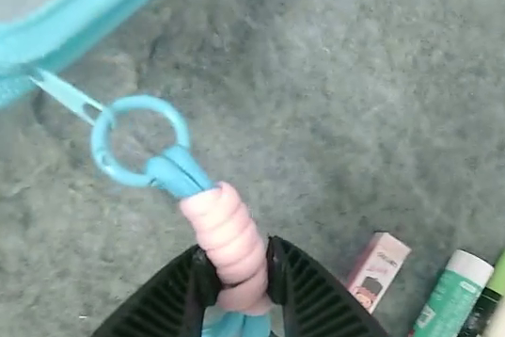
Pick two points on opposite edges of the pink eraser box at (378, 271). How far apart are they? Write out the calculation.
Physical span ≈ 2.0 cm
Edge pixels: (359, 259), (393, 281)
Span in pixels = sqrt((393 - 359)^2 + (281 - 259)^2) = 40 px
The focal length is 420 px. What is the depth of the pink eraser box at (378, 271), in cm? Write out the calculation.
Depth = focal length * physical span / span in pixels = 420 * 2.0 / 40 = 21.0 cm
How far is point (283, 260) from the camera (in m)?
0.121
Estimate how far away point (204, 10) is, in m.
0.207
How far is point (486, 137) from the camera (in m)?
0.236
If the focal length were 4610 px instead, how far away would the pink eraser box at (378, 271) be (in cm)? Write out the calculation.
Depth = focal length * physical span / span in pixels = 4610 * 2.0 / 40 = 230.5 cm
